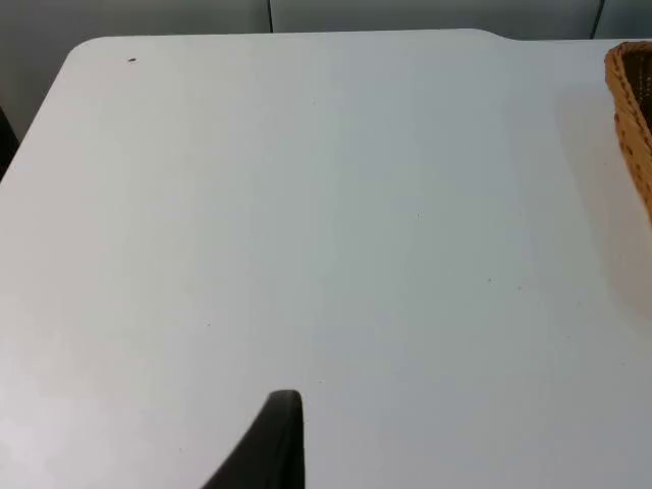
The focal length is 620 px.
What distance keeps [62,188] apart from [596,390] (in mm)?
467

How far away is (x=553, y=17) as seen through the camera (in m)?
0.752

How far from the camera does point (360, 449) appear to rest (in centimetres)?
39.6

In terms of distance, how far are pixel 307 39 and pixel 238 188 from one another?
0.263m

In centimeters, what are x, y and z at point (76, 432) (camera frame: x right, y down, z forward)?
(-16.2, 11.3, 40.5)

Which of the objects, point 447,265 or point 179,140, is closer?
point 447,265

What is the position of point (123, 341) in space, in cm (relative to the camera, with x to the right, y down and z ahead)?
(-14.8, 6.2, 45.2)

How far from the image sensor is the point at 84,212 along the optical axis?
54.4 cm

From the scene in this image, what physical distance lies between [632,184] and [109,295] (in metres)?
0.449

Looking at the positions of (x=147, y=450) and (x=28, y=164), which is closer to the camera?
(x=147, y=450)

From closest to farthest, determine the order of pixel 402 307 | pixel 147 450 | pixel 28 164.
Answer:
pixel 147 450 → pixel 402 307 → pixel 28 164

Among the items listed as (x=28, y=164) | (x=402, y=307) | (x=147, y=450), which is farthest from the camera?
(x=28, y=164)

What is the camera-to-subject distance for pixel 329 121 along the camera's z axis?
627 mm

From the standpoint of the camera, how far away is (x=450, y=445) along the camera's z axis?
0.397 metres

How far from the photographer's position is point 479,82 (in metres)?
0.666

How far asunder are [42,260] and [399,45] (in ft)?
1.475

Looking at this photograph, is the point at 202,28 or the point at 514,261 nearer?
the point at 514,261

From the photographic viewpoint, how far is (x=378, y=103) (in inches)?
25.39

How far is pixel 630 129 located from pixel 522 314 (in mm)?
181

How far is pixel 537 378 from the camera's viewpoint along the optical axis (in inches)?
16.91

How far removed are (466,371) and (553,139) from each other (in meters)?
0.280

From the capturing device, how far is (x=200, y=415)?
41.2 centimetres

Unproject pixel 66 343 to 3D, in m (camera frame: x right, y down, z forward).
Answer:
(-0.189, 0.063, 0.452)
